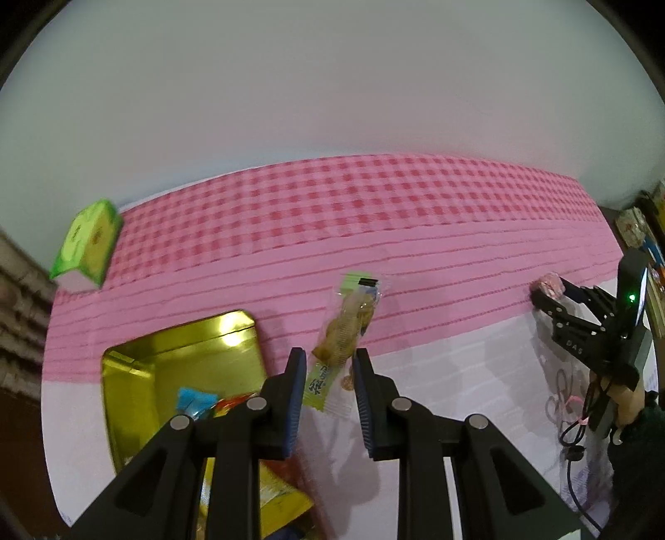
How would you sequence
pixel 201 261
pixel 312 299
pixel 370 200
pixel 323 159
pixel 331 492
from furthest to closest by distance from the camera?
pixel 323 159
pixel 370 200
pixel 201 261
pixel 312 299
pixel 331 492

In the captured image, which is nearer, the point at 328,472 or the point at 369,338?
the point at 328,472

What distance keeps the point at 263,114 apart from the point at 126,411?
388mm

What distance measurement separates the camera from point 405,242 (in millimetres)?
275

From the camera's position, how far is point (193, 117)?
0.255 meters

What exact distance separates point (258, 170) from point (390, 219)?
0.678 feet

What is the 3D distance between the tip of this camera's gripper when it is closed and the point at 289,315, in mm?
114

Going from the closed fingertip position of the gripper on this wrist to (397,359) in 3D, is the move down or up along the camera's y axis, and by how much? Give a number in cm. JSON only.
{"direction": "down", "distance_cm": 3.2}

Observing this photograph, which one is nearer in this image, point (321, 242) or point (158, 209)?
point (321, 242)

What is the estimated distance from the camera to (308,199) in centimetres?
31.2

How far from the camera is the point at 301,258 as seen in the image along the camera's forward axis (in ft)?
0.883

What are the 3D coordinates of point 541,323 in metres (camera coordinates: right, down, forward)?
(0.253, 0.045, 0.221)

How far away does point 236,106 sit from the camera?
0.259 metres

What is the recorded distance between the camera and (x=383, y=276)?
256 mm

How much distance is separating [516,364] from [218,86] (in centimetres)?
47.3

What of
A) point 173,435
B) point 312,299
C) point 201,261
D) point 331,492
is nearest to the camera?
point 173,435

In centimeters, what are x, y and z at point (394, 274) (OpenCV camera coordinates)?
(6.9, -1.2, 25.6)

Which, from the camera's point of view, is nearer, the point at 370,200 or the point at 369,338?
the point at 369,338

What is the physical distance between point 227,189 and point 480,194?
0.375 meters

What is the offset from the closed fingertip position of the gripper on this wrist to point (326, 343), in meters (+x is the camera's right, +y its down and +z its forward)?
(-0.001, -0.007, -0.008)

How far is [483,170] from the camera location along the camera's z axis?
345 mm

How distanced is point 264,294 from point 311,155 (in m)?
0.228

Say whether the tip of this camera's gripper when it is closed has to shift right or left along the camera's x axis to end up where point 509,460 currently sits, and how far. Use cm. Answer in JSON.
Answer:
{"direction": "right", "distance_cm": 5.0}

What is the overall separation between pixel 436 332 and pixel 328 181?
0.775ft

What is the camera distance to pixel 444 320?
0.760 ft

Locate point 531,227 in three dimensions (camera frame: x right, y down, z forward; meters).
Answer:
(0.309, -0.088, 0.288)

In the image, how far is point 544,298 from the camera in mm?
213
